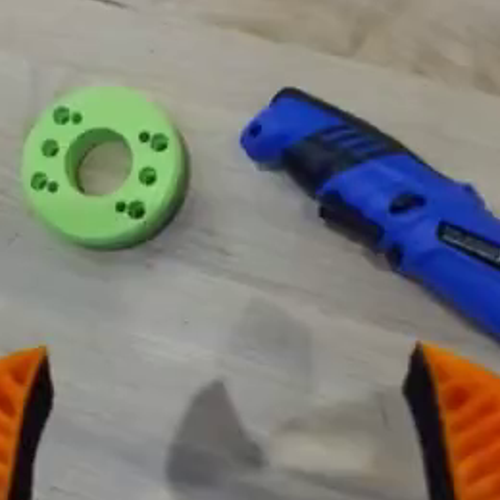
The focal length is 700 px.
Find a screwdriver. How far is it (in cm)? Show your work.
Pixel: (433, 225)
Opposite edges: (422, 285), (481, 200)
Size in the image = √((481 - 422)² + (285 - 200)²) = 103 px
True size ≈ 4.9 cm
Distance = focal length × true size / size in the image = 700 × 4.9 / 103 = 33.3 cm
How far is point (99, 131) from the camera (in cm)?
38.3
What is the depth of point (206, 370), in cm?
38.1
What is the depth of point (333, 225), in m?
0.378
